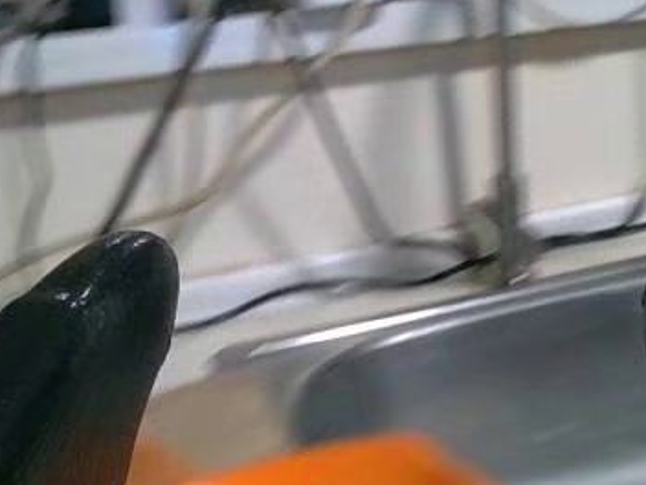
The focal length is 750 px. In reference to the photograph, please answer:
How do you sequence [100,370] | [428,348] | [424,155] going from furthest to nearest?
[424,155] → [428,348] → [100,370]

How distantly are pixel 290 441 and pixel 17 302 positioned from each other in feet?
1.28

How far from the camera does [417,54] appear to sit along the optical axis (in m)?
0.64

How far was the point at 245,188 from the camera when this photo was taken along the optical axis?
2.053 feet

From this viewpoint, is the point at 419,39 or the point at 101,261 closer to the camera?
the point at 101,261

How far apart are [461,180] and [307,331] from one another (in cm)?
21.1

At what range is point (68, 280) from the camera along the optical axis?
0.08m

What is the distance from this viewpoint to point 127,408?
0.283 ft

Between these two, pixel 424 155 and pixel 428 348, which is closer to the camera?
pixel 428 348

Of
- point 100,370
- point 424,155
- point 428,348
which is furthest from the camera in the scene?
point 424,155

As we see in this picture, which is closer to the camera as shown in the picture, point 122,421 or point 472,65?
point 122,421

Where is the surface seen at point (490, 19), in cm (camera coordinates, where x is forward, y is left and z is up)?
(60.6, -13.9, 18.4)

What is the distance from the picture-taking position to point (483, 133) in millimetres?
672

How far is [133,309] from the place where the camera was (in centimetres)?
8.7

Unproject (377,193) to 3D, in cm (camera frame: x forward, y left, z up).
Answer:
(66.2, -4.8, 4.3)

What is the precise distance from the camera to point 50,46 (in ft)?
1.75

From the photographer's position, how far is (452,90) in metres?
0.66

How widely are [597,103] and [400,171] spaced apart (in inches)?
8.15

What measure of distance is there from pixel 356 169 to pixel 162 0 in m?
0.21

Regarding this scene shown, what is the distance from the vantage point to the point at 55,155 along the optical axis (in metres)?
0.56

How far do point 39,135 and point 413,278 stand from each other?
0.33 meters

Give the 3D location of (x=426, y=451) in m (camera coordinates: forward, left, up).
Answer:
(0.279, -0.039, -0.078)

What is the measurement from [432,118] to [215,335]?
0.27m
